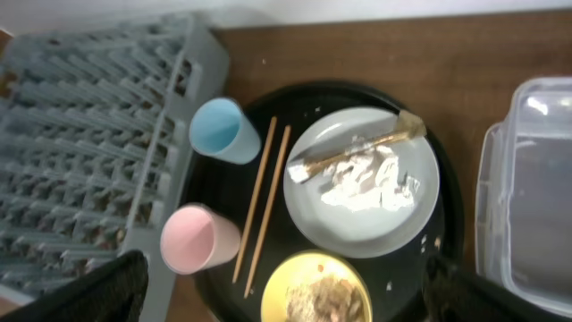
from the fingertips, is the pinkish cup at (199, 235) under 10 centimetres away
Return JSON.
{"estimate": false}
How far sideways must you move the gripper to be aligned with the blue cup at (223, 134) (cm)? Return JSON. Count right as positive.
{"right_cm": -8.7}
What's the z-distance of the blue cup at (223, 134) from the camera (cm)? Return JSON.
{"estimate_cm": 41.2}
